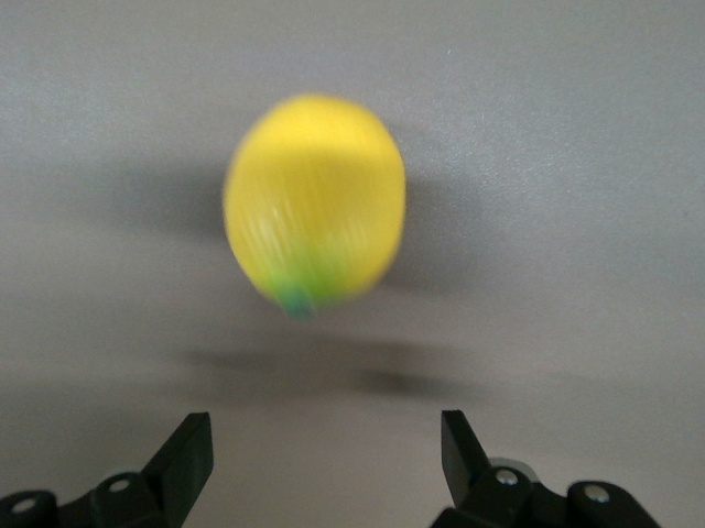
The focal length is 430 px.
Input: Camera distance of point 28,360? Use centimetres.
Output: Its depth is about 22 centimetres.
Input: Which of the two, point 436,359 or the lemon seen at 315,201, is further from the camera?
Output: The more distant is point 436,359.
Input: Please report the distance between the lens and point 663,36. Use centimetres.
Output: Close to 17 centimetres.
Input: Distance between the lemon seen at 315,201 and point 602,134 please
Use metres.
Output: Just about 0.13 metres.
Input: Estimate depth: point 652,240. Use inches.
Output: 7 inches from the camera.
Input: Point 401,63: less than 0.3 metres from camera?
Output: Yep
